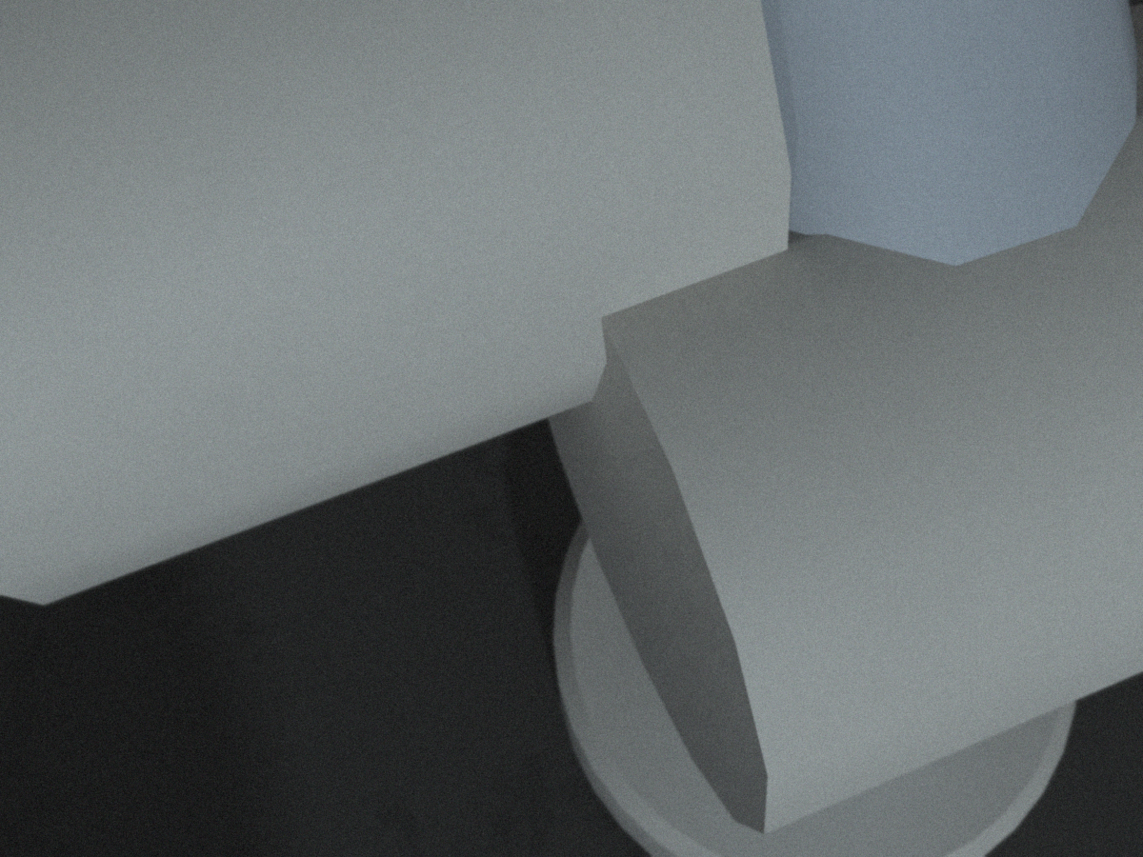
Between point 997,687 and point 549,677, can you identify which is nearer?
point 997,687

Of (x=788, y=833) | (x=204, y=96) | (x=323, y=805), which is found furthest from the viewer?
(x=323, y=805)

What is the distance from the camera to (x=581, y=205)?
14.2 centimetres

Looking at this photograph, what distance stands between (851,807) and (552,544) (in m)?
0.104

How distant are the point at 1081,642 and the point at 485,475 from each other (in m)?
0.215

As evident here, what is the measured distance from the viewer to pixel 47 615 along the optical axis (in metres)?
0.346

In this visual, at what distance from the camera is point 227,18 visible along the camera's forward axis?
129mm

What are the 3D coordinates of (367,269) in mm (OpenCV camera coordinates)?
(-21, -16, 138)

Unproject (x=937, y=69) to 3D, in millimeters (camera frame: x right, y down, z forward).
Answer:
(41, -40, 150)

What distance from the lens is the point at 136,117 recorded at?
0.128 m

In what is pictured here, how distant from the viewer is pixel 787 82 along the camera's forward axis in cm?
15.3

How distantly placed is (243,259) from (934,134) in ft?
0.256

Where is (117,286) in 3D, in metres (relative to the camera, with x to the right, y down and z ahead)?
(-0.045, -0.014, 0.131)

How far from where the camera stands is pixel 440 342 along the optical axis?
0.482 feet

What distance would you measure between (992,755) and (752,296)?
0.584 feet

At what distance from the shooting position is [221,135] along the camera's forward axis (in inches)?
5.09

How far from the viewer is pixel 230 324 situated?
0.447ft

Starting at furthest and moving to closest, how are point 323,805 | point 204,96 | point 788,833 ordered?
point 323,805, point 788,833, point 204,96

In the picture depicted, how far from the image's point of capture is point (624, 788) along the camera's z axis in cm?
29.2

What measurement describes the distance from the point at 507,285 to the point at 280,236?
25 mm

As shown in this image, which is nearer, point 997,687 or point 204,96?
point 204,96

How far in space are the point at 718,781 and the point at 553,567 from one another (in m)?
0.157
